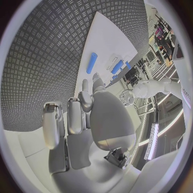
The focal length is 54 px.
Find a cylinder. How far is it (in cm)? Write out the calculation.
Location: (92, 62)
Endpoints: (88, 73), (95, 53)
Size in the image = sqrt((95 - 88)^2 + (73 - 53)^2) = 21 px
Actual size ≈ 4.9 cm
Distance from the camera = focal length * actual size / size in the image = 54 * 4.9 / 21 = 12.6 cm
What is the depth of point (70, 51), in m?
0.083
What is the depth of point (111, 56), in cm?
16.2
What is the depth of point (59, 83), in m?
0.134
